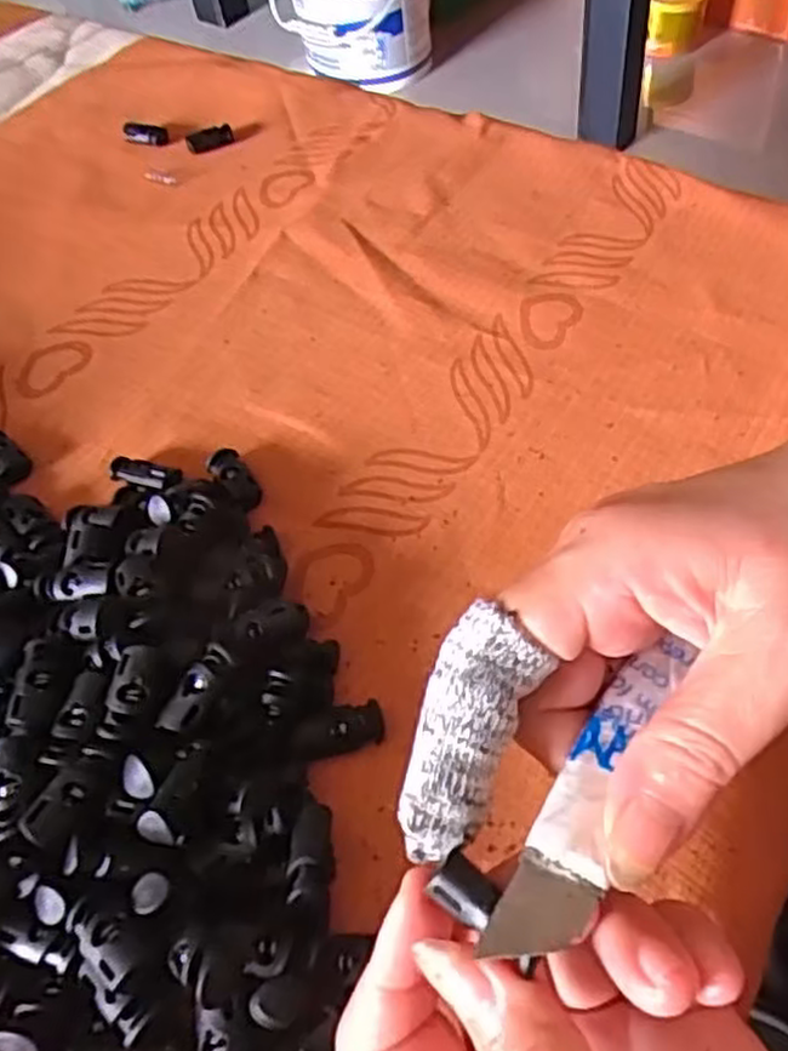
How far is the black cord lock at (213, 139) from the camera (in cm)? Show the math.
Endpoints: (186, 146), (234, 132)
Real span ≈ 2.9 cm
Span in pixels = √((234 - 186)² + (146 - 132)²) = 50 px
Focal length ≈ 830 px
Distance = focal length · real span / span in pixels = 830 · 2.9 / 50 = 48.1 cm
